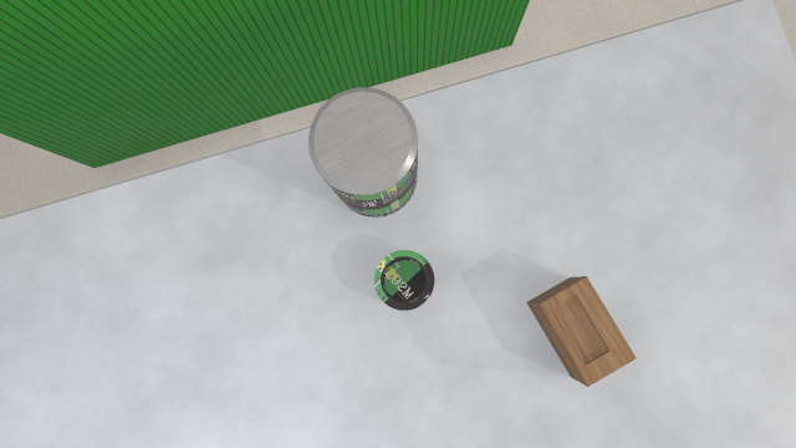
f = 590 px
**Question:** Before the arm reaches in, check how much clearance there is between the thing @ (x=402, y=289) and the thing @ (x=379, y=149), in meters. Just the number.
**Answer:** 0.030

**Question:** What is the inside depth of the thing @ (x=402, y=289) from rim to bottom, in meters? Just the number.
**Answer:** 0.027

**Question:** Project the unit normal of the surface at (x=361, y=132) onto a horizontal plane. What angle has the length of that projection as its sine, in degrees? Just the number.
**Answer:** 0

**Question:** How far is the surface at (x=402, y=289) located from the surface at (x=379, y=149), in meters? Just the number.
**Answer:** 0.145

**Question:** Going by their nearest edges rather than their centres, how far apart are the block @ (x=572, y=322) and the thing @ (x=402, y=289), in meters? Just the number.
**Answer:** 0.073

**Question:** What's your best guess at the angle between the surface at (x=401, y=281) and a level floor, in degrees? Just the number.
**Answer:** 0

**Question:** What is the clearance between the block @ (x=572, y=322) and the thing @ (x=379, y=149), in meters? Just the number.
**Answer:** 0.120

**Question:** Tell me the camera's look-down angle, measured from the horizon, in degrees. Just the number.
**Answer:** 84

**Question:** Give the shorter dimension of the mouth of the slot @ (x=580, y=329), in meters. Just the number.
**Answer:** 0.020

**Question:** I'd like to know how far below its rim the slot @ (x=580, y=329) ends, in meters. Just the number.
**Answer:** 0.004

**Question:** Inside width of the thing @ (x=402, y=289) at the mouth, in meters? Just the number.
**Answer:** 0.035

